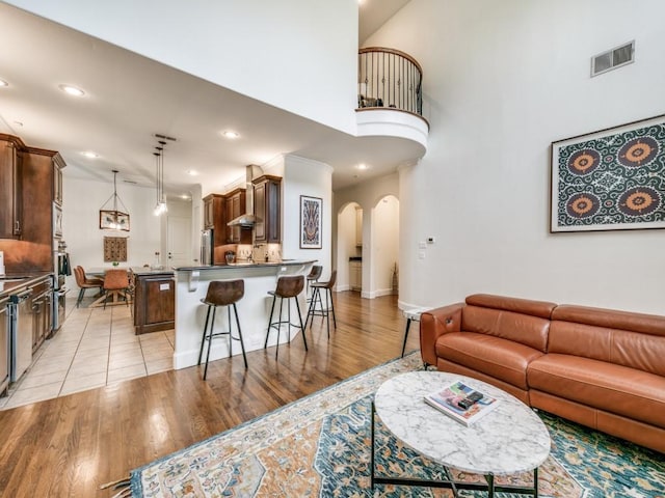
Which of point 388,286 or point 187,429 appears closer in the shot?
point 187,429

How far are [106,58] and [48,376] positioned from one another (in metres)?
3.07

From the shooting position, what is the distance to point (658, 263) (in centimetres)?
275

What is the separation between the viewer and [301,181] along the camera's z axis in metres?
5.19

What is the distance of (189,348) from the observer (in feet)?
9.78

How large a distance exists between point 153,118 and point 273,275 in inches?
101

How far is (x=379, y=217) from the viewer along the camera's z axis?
7.22 m

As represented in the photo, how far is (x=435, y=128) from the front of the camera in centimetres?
481

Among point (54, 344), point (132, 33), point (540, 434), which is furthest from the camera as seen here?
point (54, 344)

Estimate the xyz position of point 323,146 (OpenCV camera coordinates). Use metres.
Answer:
(-0.15, -1.71, 4.53)

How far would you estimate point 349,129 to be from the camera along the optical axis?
3994mm

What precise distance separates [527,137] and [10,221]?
6.67 m

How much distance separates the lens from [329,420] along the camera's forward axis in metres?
2.01

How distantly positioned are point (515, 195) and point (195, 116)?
4401 mm

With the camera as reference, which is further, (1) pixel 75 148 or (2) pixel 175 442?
(1) pixel 75 148

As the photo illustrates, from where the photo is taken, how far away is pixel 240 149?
4.72m

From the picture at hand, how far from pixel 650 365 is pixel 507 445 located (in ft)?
5.68

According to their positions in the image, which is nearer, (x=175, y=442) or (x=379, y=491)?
(x=379, y=491)

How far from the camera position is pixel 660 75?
2730mm

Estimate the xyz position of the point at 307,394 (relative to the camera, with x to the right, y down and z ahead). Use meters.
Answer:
(-0.22, 1.29, 2.39)

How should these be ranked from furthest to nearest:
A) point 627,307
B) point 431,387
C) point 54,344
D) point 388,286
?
point 388,286
point 54,344
point 627,307
point 431,387

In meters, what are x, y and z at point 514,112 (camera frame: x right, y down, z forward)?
(2.55, -1.91, 3.79)

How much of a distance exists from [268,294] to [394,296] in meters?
4.52
